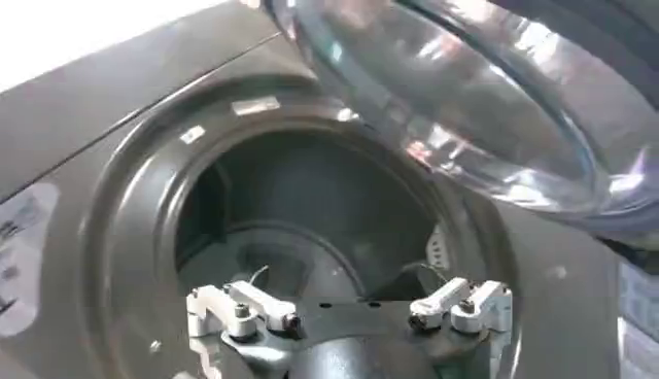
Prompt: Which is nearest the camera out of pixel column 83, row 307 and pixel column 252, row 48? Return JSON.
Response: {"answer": "pixel column 83, row 307"}

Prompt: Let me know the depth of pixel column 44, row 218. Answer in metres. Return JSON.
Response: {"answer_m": 0.365}

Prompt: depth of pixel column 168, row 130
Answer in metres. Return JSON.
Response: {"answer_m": 0.491}

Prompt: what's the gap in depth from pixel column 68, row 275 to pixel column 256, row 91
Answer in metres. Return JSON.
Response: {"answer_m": 0.233}

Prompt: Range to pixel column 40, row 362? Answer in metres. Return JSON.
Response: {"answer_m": 0.311}

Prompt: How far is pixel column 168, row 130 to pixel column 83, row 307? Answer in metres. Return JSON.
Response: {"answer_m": 0.256}

